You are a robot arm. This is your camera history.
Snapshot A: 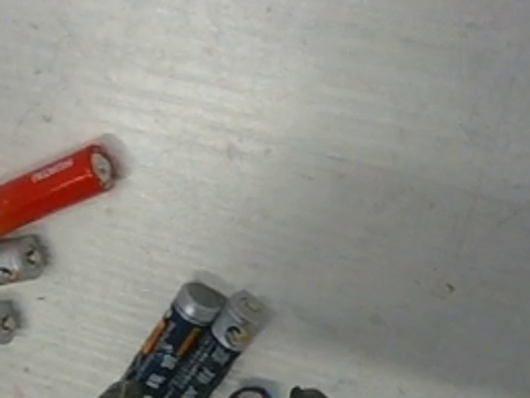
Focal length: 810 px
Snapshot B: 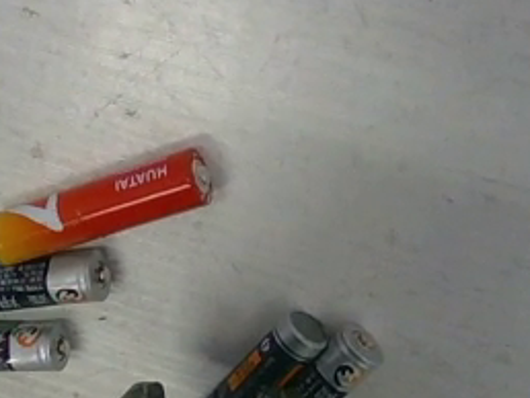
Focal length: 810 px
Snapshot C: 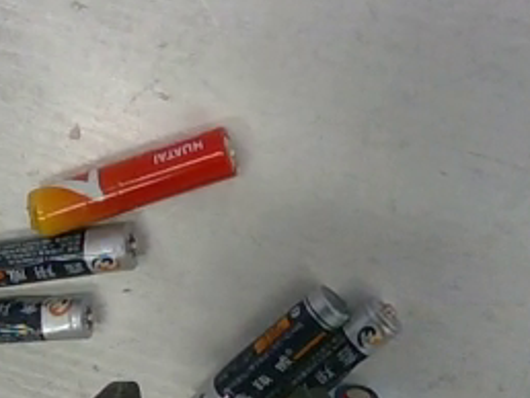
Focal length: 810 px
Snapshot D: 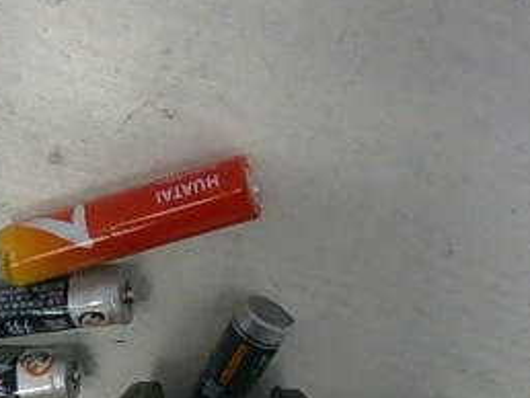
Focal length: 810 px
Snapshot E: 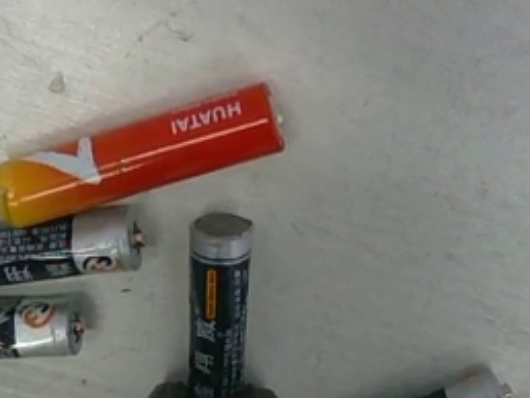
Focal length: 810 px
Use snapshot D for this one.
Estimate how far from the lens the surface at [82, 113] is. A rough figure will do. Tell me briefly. 13 cm from the camera.
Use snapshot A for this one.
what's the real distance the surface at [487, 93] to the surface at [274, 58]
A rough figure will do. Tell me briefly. Estimated: 4 cm.
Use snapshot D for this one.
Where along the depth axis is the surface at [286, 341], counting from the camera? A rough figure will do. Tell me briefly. About 14 cm.
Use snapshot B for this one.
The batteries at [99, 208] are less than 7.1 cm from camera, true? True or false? False
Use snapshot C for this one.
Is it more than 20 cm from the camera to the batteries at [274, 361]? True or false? False
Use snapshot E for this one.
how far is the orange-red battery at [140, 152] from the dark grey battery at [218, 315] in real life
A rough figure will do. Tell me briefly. approx 3 cm
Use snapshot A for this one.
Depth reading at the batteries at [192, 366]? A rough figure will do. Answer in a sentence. It's roughly 18 cm from the lens.
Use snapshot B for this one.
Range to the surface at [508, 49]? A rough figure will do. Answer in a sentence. It's roughly 13 cm from the lens.
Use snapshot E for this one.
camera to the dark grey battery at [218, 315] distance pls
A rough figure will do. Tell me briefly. Around 13 cm.
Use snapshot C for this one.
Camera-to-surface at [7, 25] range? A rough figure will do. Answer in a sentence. Its depth is about 16 cm.
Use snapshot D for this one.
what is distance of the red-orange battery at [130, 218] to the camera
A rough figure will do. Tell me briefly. 13 cm or so.
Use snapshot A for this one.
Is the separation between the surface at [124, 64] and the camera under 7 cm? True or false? False
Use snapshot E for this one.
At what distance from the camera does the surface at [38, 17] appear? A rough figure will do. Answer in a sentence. That's 12 cm.
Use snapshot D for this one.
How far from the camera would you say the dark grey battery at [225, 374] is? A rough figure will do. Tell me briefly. Approximately 14 cm.
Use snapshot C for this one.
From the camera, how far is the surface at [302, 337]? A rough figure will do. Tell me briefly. Around 17 cm.
